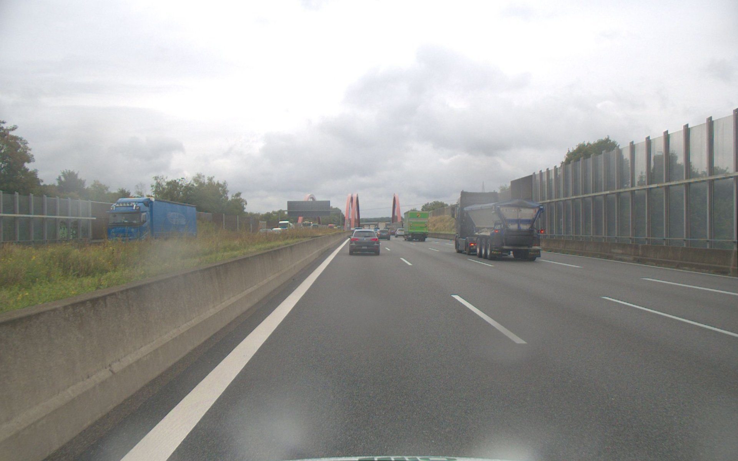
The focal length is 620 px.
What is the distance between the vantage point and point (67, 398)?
4470mm

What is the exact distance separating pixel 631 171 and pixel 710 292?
2177cm

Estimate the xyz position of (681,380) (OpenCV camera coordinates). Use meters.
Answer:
(3.15, 1.51, 6.37)

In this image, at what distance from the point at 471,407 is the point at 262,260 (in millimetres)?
9531

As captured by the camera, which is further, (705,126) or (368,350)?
(705,126)

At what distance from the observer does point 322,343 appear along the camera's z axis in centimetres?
825

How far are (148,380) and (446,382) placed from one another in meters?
2.89

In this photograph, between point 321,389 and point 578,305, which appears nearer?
point 321,389

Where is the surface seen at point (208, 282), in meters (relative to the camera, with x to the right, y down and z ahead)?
(-2.43, 0.77, 9.05)

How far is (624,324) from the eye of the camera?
9.98 meters

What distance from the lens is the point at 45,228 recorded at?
4756cm

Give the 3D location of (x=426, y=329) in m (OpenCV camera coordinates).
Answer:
(0.79, 1.49, 9.44)

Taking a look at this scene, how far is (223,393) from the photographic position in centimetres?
574

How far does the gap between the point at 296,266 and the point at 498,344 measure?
43.2ft

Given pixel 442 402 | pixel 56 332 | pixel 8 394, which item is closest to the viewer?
pixel 8 394

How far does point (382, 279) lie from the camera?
18588 millimetres

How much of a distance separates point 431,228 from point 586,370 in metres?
71.9

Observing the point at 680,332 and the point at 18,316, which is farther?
the point at 680,332

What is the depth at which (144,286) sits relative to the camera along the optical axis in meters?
6.35

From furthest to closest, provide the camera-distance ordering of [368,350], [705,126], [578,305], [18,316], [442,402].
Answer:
1. [705,126]
2. [578,305]
3. [368,350]
4. [442,402]
5. [18,316]

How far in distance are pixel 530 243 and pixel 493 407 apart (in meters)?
24.7

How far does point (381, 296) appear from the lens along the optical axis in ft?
44.9

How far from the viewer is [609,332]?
9.29 metres
